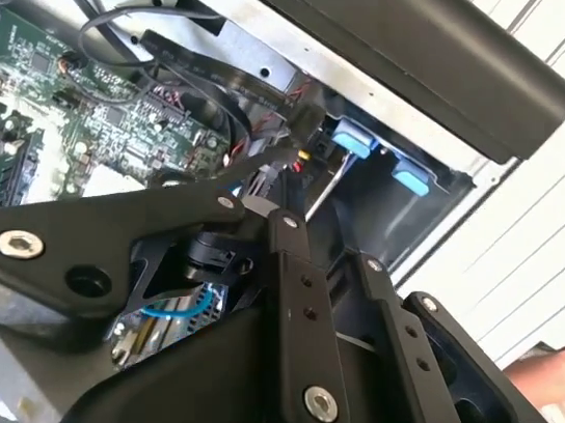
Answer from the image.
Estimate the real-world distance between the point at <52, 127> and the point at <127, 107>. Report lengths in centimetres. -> 6.4
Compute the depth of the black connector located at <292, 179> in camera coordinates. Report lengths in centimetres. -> 15.6
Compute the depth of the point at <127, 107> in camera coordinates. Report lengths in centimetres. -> 31.0
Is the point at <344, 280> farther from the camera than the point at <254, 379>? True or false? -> true
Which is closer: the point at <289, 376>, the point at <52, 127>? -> point at <289, 376>
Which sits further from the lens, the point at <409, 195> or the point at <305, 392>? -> point at <409, 195>
